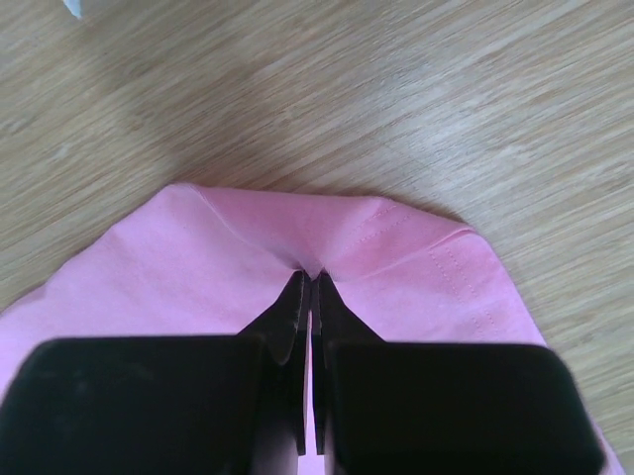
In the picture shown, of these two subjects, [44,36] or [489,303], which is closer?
[44,36]

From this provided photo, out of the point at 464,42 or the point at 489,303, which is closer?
the point at 464,42

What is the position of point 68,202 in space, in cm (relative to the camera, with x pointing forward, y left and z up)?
(15.7, 10.2, 1.4)

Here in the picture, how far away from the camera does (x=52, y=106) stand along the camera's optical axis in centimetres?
14.3

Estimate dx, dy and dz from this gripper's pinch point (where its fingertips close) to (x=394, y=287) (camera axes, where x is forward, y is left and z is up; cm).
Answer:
(1.9, -3.6, -0.4)

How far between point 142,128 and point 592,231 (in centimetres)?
19.0

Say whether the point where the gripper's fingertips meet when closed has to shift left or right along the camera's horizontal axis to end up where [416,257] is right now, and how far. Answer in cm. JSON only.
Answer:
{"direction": "right", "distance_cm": 4.4}

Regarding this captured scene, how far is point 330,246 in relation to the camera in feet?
0.53

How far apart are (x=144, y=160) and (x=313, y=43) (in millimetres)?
78

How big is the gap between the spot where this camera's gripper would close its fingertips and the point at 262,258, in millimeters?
27

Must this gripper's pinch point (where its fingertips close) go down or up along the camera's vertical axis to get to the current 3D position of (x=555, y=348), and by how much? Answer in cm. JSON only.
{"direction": "down", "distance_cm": 3.7}

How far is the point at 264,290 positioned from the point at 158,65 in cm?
9.7

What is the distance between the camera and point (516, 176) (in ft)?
0.51

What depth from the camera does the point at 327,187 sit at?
0.16 meters

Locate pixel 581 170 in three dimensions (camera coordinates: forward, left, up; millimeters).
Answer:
(155, -106, 27)

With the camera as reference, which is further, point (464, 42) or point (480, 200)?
point (480, 200)

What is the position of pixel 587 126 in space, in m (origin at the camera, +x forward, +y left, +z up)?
(0.149, -0.104, 0.043)

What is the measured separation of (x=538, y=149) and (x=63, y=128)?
0.18 m

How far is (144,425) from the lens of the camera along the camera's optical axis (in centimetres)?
3.0

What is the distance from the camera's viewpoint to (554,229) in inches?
6.46

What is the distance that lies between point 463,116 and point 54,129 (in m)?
0.15

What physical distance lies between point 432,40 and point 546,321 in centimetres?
13.6

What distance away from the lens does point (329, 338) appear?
0.08 meters

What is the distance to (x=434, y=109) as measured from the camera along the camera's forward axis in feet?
0.48

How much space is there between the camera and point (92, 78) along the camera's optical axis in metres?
0.14
